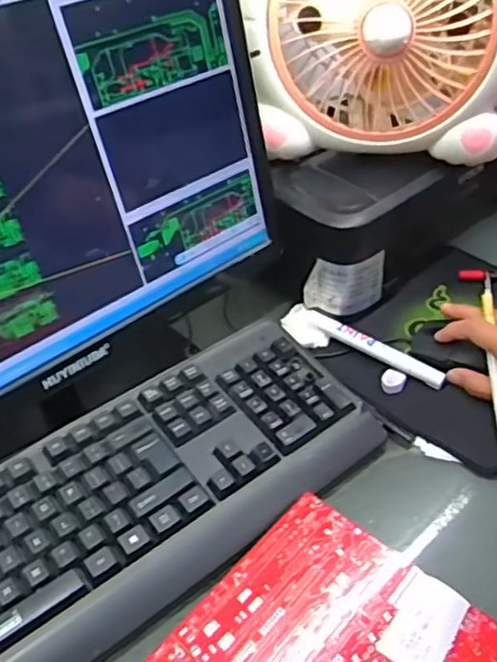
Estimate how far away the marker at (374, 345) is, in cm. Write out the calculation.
Edge pixels: (303, 314), (444, 383)
Actual size across the view ≈ 14.4 cm
Apparent size = √((444 − 303)² + (383 − 314)²) = 157 px
Focal length ≈ 650 px
Depth = focal length × actual size ÷ apparent size = 650 × 14.4 ÷ 157 = 59.6 cm
